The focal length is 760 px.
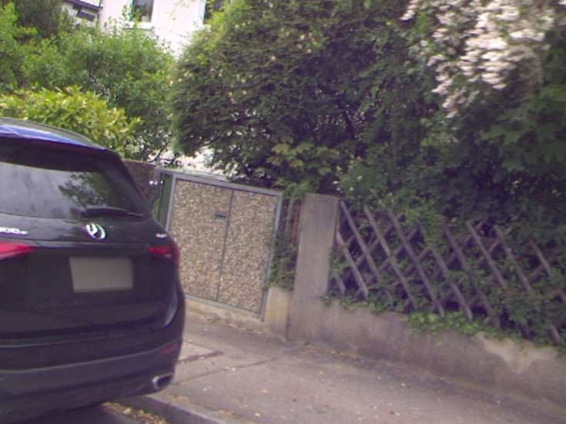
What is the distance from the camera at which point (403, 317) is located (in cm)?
585

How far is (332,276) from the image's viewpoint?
20.3 feet

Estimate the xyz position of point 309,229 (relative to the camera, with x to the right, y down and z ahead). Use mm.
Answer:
(229, 139, 6330)

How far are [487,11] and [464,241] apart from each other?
193 centimetres

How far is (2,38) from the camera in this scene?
12955 millimetres

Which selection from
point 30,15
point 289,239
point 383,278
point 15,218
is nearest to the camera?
point 15,218

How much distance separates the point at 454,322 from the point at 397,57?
211cm

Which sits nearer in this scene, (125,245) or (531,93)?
(125,245)

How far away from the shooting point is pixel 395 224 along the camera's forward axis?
19.4 feet

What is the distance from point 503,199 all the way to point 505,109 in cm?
107

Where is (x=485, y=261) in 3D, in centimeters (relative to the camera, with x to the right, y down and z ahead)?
(151, 35, 553)

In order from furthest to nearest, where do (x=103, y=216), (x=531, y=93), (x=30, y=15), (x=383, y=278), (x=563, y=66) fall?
(x=30, y=15), (x=383, y=278), (x=531, y=93), (x=563, y=66), (x=103, y=216)

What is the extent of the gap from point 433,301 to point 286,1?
2.76m

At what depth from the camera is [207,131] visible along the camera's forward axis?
6977mm

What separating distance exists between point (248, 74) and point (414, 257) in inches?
80.8

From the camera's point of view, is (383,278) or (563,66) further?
(383,278)

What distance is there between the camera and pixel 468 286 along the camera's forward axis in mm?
5574

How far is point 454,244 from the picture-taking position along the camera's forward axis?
222 inches

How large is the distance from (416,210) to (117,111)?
5.86 metres

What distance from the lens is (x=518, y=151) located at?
4.72 m

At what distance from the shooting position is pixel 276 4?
6417 millimetres

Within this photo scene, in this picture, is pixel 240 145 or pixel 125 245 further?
pixel 240 145

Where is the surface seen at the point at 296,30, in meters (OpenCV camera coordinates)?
(0.12, -1.45, 6.23)
